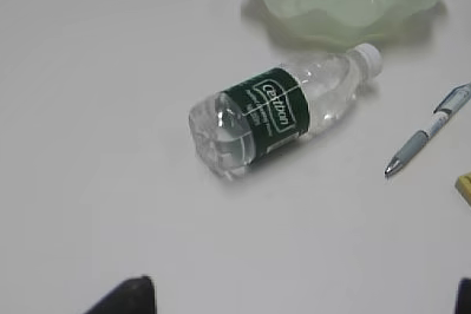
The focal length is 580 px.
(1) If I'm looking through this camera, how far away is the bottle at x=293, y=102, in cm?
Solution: ~44.1 cm.
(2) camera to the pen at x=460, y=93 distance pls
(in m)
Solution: ~0.518 m.
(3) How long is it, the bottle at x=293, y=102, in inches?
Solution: ~7.0 in.
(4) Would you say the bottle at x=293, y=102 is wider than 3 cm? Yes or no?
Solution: Yes.
